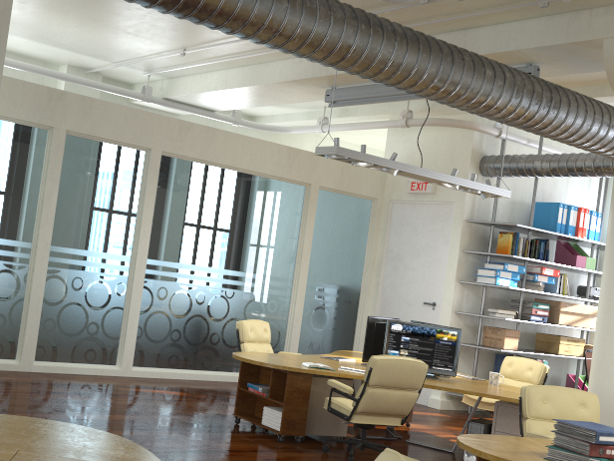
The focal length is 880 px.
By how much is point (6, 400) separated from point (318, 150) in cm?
407

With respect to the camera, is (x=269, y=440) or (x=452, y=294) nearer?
(x=269, y=440)

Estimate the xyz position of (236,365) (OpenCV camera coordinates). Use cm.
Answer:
(-101, 195, 1284)

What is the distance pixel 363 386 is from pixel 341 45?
3.04 meters

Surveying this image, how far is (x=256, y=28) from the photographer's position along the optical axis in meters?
6.60

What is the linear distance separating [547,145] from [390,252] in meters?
2.82

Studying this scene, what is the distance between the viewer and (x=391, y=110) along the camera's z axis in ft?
46.2

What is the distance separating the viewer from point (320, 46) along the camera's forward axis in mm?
7008

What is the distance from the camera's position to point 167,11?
620 cm

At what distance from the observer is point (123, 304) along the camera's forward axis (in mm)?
11437

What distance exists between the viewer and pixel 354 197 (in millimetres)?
14332

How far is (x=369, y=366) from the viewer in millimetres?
8112

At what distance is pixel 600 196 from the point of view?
49.7 feet

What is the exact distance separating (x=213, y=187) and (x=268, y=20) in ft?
19.6

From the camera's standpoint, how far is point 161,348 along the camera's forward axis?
1191cm

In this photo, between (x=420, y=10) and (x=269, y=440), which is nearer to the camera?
(x=269, y=440)

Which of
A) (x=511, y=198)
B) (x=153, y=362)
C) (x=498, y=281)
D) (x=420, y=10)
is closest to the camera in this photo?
(x=420, y=10)

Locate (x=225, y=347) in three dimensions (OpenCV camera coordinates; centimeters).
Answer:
(-116, 168, 1268)

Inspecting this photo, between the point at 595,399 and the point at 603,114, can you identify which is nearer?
the point at 595,399

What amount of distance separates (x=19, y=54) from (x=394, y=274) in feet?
22.2

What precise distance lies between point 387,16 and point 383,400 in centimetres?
403

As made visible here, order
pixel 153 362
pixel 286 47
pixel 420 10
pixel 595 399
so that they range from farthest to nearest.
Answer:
pixel 153 362
pixel 420 10
pixel 595 399
pixel 286 47

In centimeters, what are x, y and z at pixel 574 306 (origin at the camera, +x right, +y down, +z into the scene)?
(397, 116, 1447)
